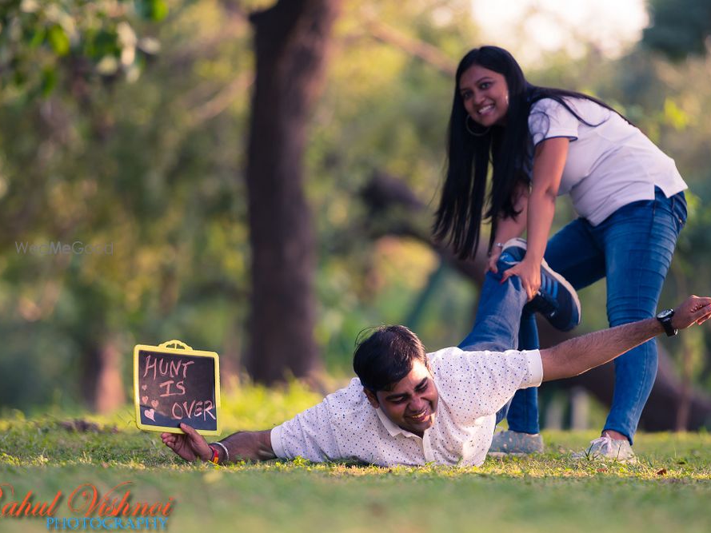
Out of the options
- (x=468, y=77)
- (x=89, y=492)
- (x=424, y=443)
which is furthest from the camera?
(x=468, y=77)

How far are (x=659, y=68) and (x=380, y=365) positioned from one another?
35489 millimetres

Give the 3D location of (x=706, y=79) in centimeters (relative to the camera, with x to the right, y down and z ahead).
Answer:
(764, -407, 4558)

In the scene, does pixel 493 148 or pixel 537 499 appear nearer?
pixel 537 499

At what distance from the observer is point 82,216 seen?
30211 millimetres

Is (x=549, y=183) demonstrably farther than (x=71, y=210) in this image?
No

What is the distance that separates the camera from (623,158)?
31.9ft

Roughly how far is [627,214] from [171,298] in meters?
26.4

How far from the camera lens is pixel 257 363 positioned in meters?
24.1

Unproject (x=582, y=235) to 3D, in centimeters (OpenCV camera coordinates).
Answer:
(112, -15, 1030)

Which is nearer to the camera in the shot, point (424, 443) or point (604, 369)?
point (424, 443)

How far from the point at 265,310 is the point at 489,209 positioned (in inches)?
545

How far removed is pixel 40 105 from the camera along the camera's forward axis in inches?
1132

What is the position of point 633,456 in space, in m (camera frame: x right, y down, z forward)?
(1.21, 0.83, 9.10)

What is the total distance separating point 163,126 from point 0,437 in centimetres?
1918

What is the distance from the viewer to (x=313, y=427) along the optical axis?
859 cm

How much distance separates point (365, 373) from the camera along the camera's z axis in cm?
822

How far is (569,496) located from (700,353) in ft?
142

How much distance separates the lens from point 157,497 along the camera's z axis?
6.07 metres

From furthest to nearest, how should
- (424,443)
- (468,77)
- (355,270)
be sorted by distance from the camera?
1. (355,270)
2. (468,77)
3. (424,443)

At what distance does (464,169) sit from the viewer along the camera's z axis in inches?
414

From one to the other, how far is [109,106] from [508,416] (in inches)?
770

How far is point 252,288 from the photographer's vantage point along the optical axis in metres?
24.2
